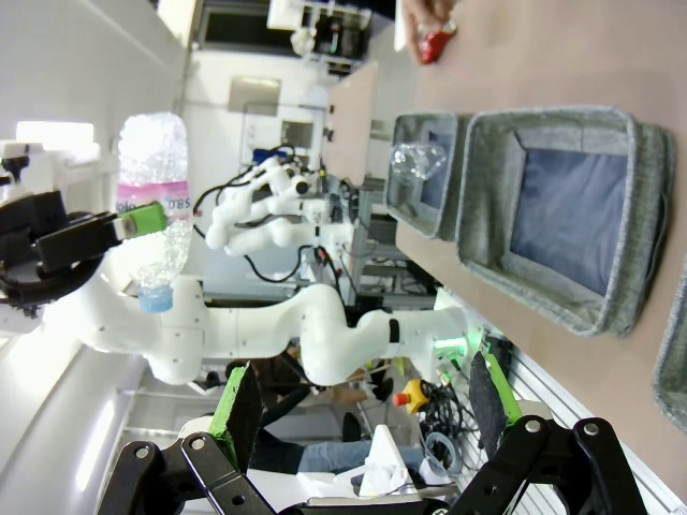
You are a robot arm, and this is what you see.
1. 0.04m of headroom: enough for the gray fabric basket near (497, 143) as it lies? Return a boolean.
false
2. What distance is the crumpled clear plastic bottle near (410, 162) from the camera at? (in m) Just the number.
0.801
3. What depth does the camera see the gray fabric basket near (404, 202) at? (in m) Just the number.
0.897
